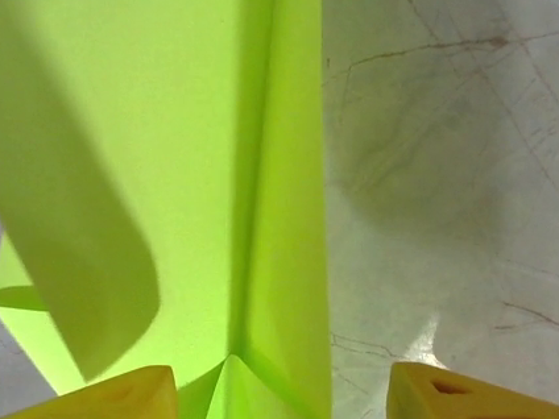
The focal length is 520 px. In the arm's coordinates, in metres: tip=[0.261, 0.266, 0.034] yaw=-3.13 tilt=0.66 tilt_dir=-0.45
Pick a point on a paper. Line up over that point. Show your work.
Paper: at (124, 77)
Where the gripper would land: (344, 342)
Gap right in the picture ≈ -0.024 m
Gap up in the picture ≈ 0.055 m
Picture right, in the arm's axes = (cos(yaw), sin(yaw)) = (cos(-3.13), sin(-3.13)) = (-1.000, -0.012)
Picture up, in the arm's axes = (-sin(yaw), cos(yaw)) = (0.012, -1.000)
Move = gap right × picture right + gap up × picture up = -0.024 × (-1.000, -0.012) + 0.055 × (0.012, -1.000) = (0.025, -0.055) m
Target = tip + move = (0.261, 0.266) + (0.025, -0.055) = (0.286, 0.211) m
Length of the move = √(0.025² + (-0.055)²) = 0.060 m
Lined up to begin with (within 0.02 m)? 0.060 ≥ 0.02, so no
